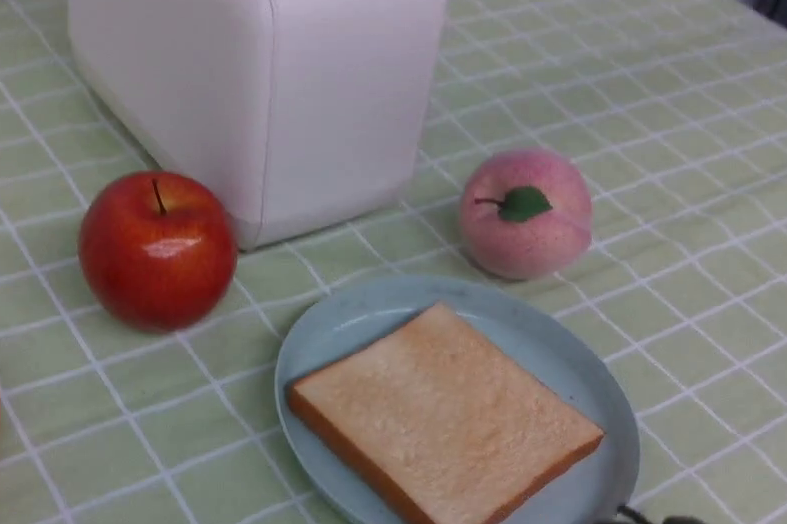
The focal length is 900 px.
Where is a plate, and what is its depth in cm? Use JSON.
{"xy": [357, 314], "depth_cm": 50.1}
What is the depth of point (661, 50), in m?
0.836
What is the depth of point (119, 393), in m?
0.447
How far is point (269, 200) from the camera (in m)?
0.484
